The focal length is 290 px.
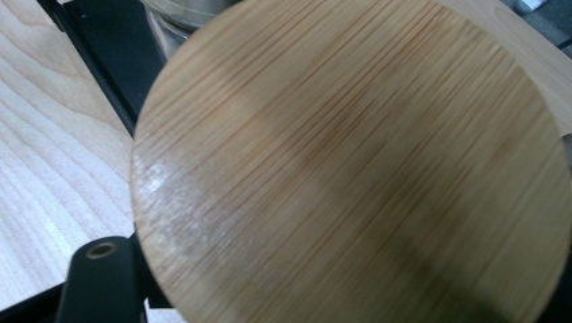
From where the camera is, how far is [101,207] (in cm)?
17.0

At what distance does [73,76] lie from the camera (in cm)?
19.5

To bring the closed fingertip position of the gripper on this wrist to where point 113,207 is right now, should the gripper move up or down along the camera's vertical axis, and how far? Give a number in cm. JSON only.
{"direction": "down", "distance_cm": 1.9}

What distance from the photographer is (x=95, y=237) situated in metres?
0.16

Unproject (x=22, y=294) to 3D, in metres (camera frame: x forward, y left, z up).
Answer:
(0.150, 0.135, -0.068)

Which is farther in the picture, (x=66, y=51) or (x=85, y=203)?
(x=66, y=51)

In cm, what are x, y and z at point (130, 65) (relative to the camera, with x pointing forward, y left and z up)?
(19.0, 10.1, 6.4)

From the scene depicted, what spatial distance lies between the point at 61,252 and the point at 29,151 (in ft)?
0.22

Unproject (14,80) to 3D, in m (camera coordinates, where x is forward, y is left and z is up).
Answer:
(0.188, 0.175, 0.053)

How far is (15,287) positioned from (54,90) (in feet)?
0.39

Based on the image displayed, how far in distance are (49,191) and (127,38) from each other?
109 millimetres

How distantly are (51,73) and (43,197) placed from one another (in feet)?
0.28

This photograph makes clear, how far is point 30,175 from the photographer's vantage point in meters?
0.17

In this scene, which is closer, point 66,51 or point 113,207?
point 113,207

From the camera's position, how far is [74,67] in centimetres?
19.7

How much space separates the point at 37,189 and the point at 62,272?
51 mm

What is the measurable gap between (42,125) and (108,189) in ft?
0.20

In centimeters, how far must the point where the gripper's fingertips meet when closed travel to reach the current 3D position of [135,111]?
12.7

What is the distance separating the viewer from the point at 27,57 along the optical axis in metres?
0.20

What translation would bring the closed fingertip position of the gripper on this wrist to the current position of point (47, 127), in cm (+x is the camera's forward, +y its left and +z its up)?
(6.9, 15.7, 3.0)

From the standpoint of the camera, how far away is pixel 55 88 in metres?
0.19

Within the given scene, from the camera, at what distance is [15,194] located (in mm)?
166

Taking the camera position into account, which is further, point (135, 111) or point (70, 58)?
point (70, 58)

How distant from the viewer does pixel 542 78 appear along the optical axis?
0.25 metres
